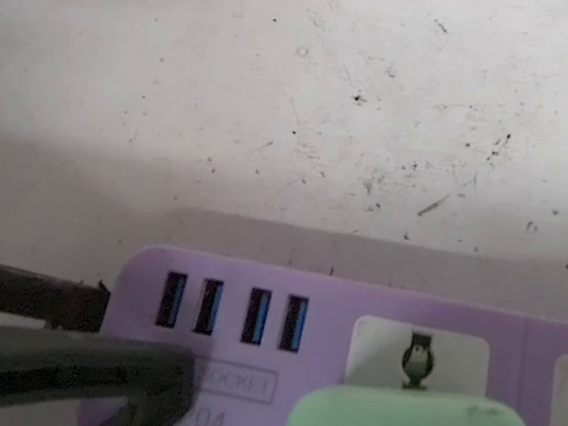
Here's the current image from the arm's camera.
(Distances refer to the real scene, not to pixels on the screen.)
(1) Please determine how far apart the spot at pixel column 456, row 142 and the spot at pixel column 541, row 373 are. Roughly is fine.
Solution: 8 cm
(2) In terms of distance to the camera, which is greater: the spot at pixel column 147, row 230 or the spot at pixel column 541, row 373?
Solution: The spot at pixel column 147, row 230
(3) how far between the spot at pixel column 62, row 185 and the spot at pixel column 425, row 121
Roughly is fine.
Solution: 12 cm
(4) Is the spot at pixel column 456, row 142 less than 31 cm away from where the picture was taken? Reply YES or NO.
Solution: YES
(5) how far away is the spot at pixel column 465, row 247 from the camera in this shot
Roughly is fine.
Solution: 18 cm
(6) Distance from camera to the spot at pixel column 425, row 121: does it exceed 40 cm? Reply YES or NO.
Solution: NO
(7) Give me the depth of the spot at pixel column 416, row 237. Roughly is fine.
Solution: 18 cm
